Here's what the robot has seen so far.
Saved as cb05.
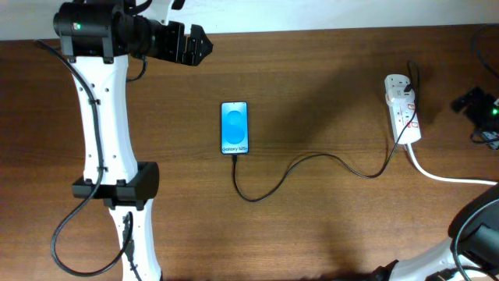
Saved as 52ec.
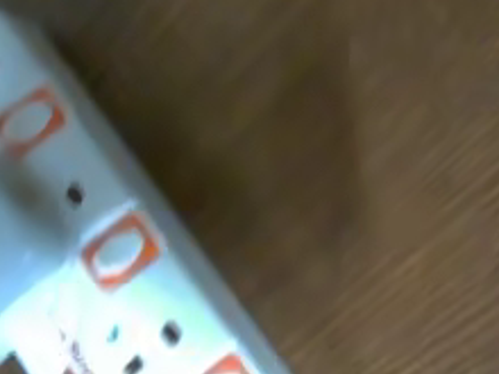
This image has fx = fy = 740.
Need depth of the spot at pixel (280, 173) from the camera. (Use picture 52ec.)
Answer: 238mm.
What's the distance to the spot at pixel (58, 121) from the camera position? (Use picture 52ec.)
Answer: 248mm.
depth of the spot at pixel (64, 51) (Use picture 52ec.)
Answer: 276mm.
